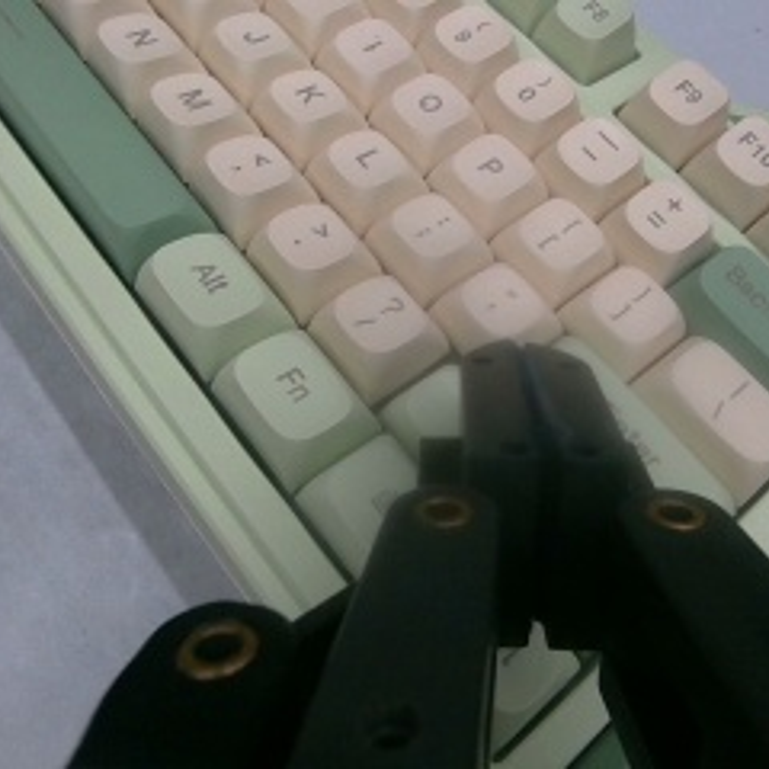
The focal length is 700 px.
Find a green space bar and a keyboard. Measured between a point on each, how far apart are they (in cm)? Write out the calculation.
Green space bar: pixel (123, 193), depth ≈ 11.7 cm
Keyboard: pixel (309, 193), depth ≈ 12.4 cm
Gap across the image ≈ 3.0 cm
Depth gap = 12.4 − 11.7 = 0.7 cm
Distance = √(gap across the image² + depth gap²) = √(3.0² + 0.7²) = 3.1 cm
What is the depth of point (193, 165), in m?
0.12
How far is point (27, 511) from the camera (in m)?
0.12
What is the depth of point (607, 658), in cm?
7.7
